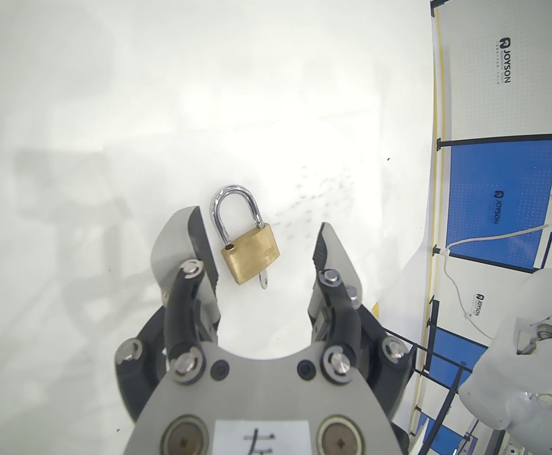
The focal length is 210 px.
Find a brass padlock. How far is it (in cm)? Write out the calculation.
Location: (248, 256)
Edge pixels: (225, 244), (271, 228)
Span in the image = √((271 − 225)² + (244 − 228)²) = 49 px
Actual span ≈ 4.1 cm
Depth = focal length × actual span ÷ span in the image = 210 × 4.1 ÷ 49 = 17.6 cm
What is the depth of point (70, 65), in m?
0.094
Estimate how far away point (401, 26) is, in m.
0.274
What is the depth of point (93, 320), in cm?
12.1
